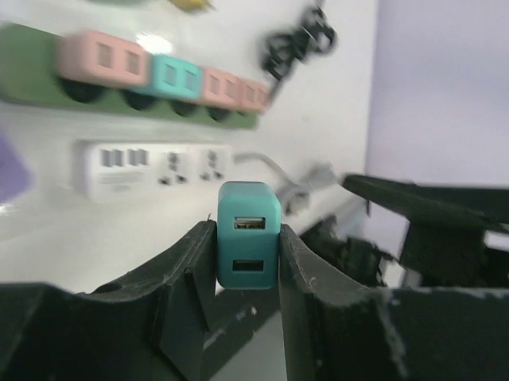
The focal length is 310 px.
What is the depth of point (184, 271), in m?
0.088
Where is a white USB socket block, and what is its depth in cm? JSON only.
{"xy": [114, 171], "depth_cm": 24.8}
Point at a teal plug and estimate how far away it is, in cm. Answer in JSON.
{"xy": [248, 206], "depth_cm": 12.6}
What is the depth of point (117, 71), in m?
0.188
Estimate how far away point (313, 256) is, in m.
0.097
